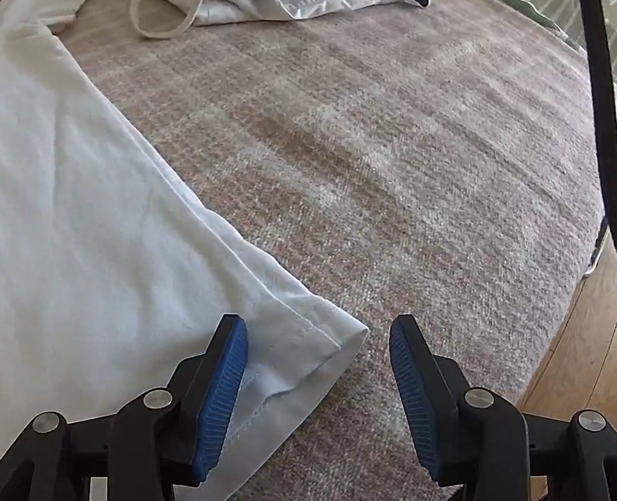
**Question:** Tell me the depth offset from the surface at (386, 462) to the surface at (427, 67). Give it in centimeters. Digits only.
**Answer:** 13.4

**Question:** What's the camera's distance to the surface at (405, 110) in centimeters? Digits only.
**Answer:** 20.9

**Question:** From where this photo was taken, how far away is the surface at (190, 117) in centimeters? Digits only.
**Answer:** 18.3

**Question:** What is the distance between the camera and the surface at (391, 438) in centimeters? Digits only.
**Answer:** 11.3

**Question:** distance camera the surface at (550, 211)
Give it in centimeters. Digits only.
**Answer:** 18.4

